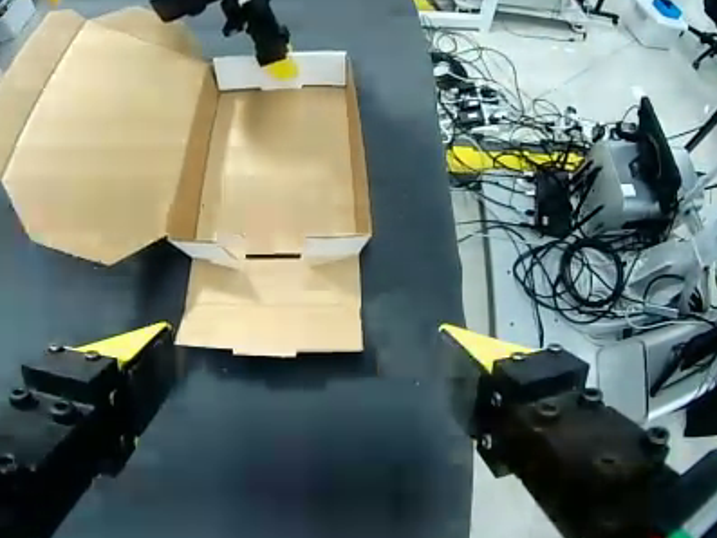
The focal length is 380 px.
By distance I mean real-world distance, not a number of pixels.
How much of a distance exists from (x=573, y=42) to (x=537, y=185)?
1102 millimetres

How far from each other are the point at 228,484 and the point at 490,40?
181.5 cm

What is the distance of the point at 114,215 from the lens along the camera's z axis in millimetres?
237

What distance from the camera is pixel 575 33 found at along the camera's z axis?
4.928ft

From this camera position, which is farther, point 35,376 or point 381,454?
point 381,454

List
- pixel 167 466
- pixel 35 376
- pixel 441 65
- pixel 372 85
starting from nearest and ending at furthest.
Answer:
1. pixel 35 376
2. pixel 167 466
3. pixel 372 85
4. pixel 441 65

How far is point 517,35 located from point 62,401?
197.2cm

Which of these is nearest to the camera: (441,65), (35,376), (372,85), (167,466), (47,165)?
(35,376)

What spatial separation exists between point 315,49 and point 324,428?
38.4cm

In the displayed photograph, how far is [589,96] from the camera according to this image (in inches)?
53.56

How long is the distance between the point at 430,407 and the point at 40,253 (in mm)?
391

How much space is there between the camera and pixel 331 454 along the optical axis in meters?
0.259

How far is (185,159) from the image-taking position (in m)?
0.292

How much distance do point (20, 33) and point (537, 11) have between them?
3.352 m

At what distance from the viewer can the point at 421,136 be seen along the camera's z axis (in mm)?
344

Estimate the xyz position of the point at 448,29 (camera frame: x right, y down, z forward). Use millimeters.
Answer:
(445, -1045, 1441)

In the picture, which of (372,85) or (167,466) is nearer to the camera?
(167,466)

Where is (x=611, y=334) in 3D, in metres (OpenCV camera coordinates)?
(0.734, 0.227, 0.924)

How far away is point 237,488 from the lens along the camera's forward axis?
0.246 meters

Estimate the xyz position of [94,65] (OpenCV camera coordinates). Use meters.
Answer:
(-0.212, -0.157, 0.221)

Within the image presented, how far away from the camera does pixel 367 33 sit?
38.9 centimetres

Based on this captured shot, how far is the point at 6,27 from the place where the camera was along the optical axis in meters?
1.381

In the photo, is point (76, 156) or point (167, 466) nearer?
point (76, 156)
